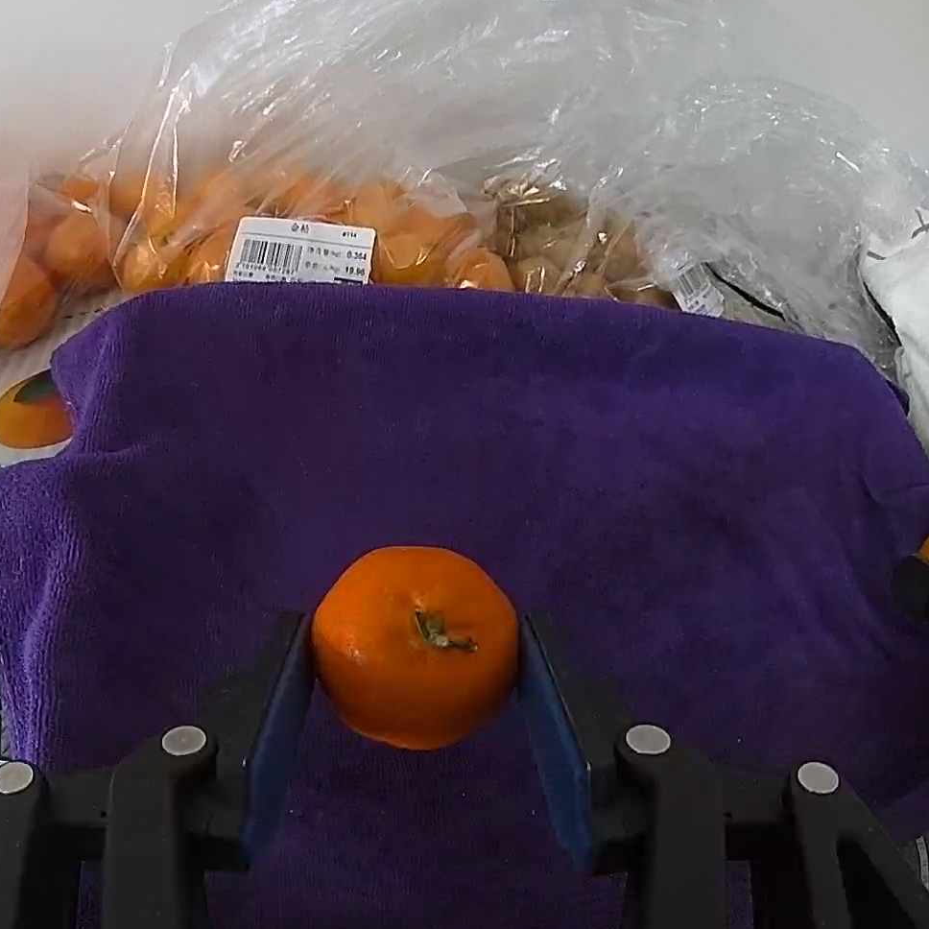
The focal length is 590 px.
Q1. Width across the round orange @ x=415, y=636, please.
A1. 0.037 meters.

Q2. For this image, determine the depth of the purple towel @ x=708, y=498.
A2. 0.203 meters.

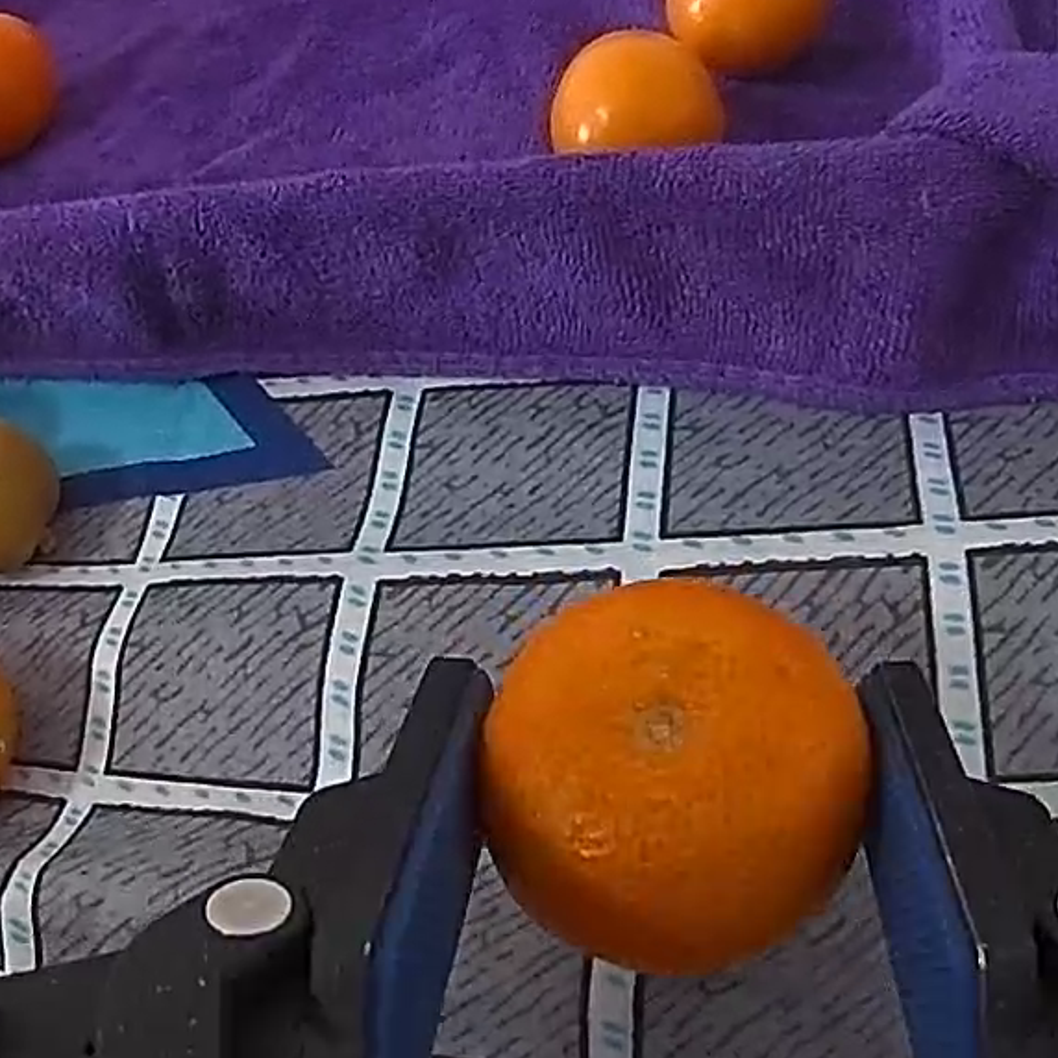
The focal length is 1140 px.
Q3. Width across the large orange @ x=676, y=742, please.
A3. 0.037 meters.

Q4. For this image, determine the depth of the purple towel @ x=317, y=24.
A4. 0.279 meters.

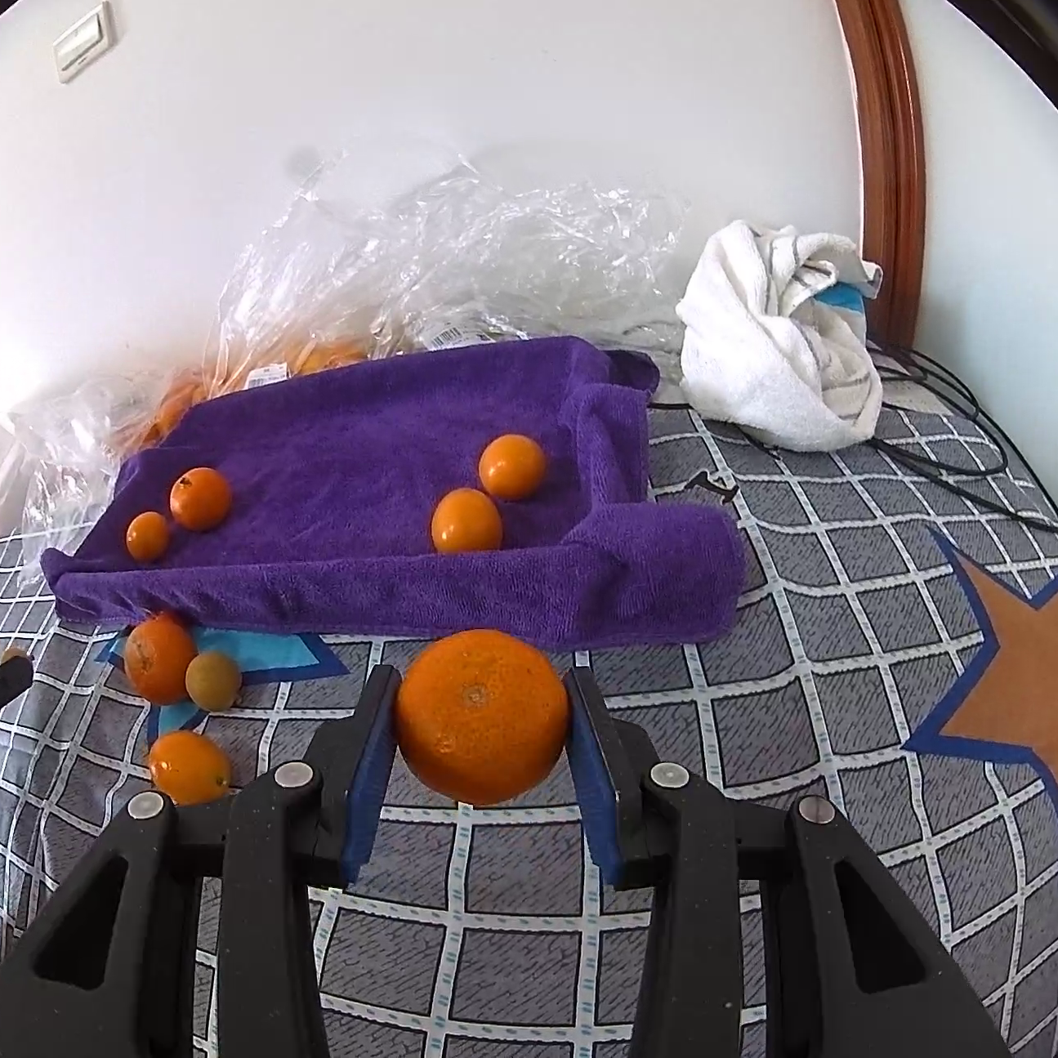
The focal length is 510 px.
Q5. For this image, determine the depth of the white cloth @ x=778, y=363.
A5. 0.218 meters.

